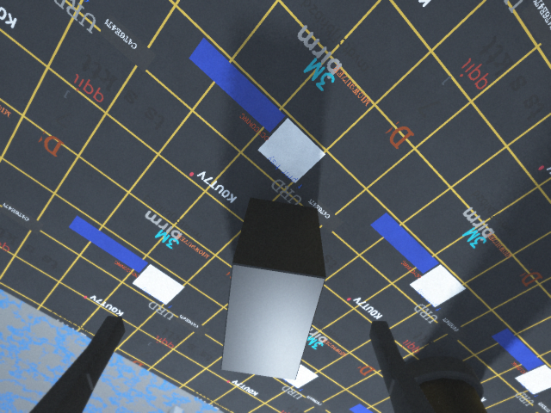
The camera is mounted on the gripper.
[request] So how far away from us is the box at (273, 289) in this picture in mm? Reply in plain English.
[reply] 196mm, roughly.
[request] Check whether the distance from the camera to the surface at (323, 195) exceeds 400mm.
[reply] no
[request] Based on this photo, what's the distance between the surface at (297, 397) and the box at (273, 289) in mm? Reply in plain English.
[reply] 270mm
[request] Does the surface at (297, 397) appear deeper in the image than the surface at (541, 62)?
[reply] yes
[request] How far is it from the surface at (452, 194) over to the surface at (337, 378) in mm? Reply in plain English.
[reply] Around 247mm.
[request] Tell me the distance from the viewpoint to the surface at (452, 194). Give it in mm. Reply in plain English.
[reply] That's 254mm.
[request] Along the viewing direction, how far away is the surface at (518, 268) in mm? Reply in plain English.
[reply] 284mm.
